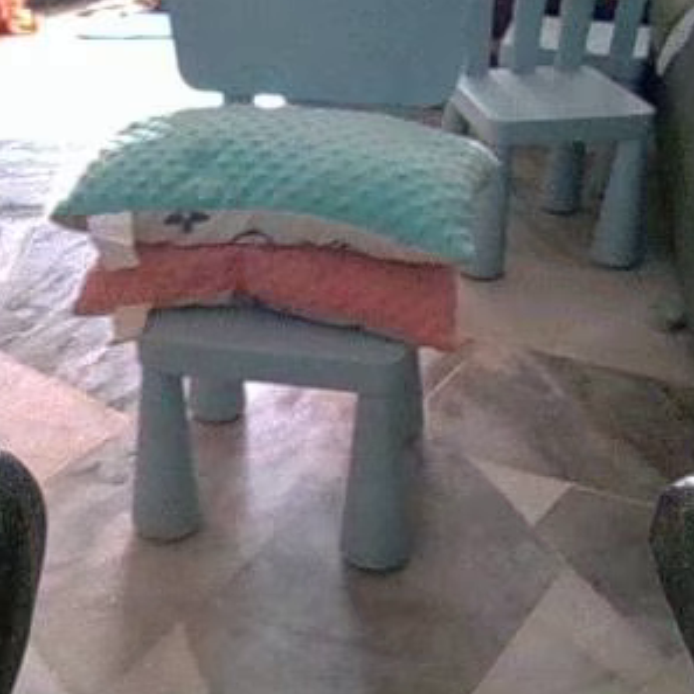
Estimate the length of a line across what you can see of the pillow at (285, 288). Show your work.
Real size ≈ 40.6 cm
Edge pixels: (93, 270), (456, 305)
Apparent size = √((456 − 93)² + (305 − 270)²) = 365 px
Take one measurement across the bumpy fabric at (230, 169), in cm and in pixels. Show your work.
Real size ≈ 42.6 cm
Edge pixels: (95, 156), (479, 194)
Apparent size = √((479 − 95)² + (194 − 156)²) = 386 px
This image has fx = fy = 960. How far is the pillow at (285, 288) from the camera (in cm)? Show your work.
Distance from the camera = focal length × real size ÷ apparent size = 960 × 40.6 ÷ 365 = 106.8 cm
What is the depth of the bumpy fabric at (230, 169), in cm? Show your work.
Distance from the camera = focal length × real size ÷ apparent size = 960 × 42.6 ÷ 386 = 105.9 cm
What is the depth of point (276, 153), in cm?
102.1
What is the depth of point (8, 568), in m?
0.091
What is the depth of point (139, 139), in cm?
108.5
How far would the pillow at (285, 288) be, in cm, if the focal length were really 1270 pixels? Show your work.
Distance from the camera = focal length × real size ÷ apparent size = 1270 × 40.6 ÷ 365 = 141.3 cm
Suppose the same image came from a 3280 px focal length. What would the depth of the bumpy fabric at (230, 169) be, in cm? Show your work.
Distance from the camera = focal length × real size ÷ apparent size = 3280 × 42.6 ÷ 386 = 362.0 cm
